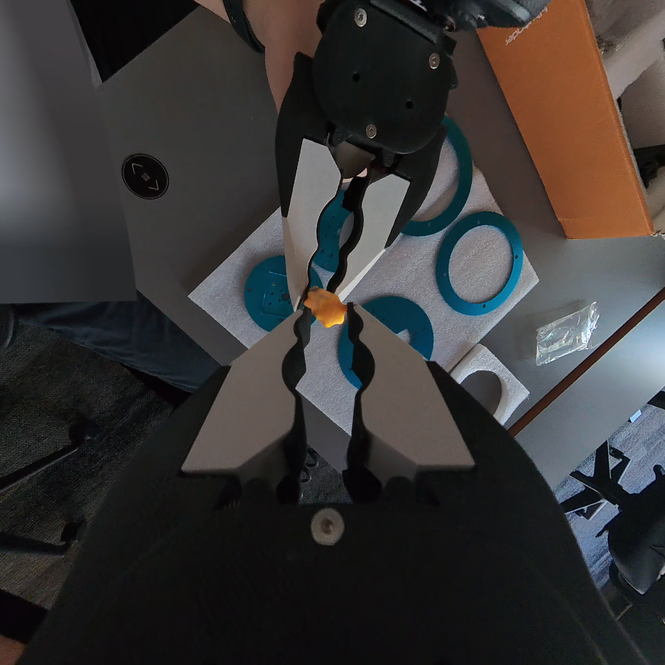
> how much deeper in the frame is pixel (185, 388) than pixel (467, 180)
With pixel (467, 180) set to zero depth, pixel (185, 388) sits at 16 centimetres.
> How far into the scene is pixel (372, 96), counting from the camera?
In this image, the depth of pixel (372, 96) is roughly 14 centimetres.
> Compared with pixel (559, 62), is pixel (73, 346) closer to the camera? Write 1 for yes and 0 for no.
0
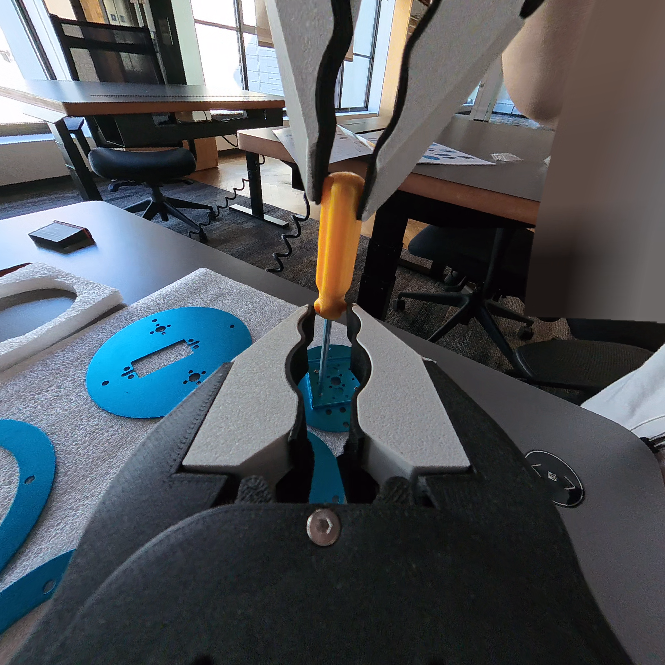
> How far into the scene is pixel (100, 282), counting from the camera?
In this image, the depth of pixel (100, 282) is roughly 30 centimetres.
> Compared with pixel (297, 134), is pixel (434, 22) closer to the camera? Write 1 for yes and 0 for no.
1
